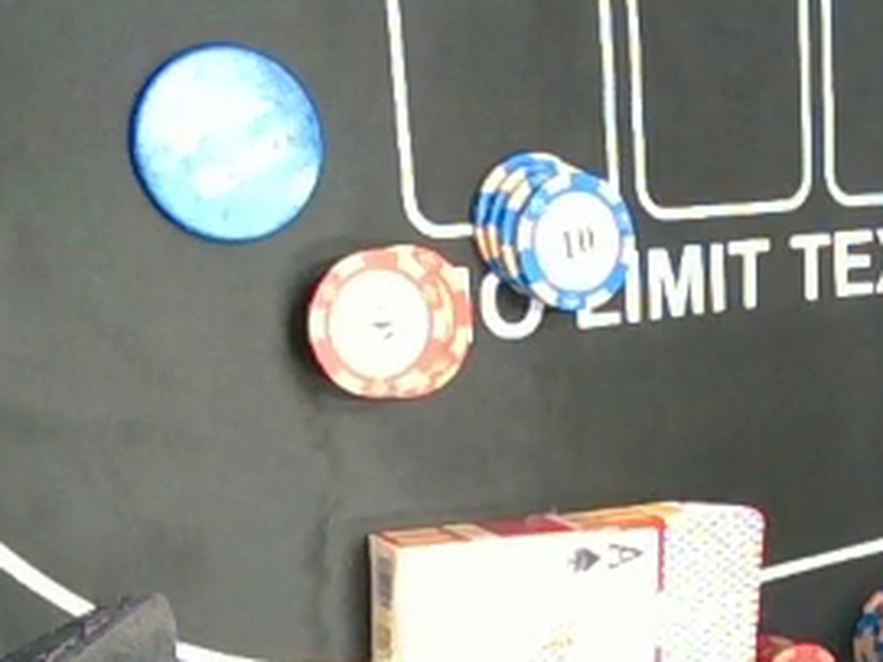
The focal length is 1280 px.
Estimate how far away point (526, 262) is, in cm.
36.7
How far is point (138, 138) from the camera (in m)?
0.32
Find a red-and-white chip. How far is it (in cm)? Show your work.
Pixel: (386, 327)
Opposite edges: (390, 246), (390, 396)
Apparent size = 396 - 246 = 150 px
Real size ~ 4.0 cm
Depth = focal length * real size / apparent size = 1280 * 4.0 / 150 = 34.1 cm
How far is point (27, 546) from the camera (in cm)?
32.0
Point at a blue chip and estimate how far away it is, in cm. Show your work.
Pixel: (229, 148)
Opposite edges: (226, 47), (226, 239)
Apparent size = 239 - 47 = 192 px
Real size ~ 4.8 cm
Depth = focal length * real size / apparent size = 1280 * 4.8 / 192 = 32.0 cm
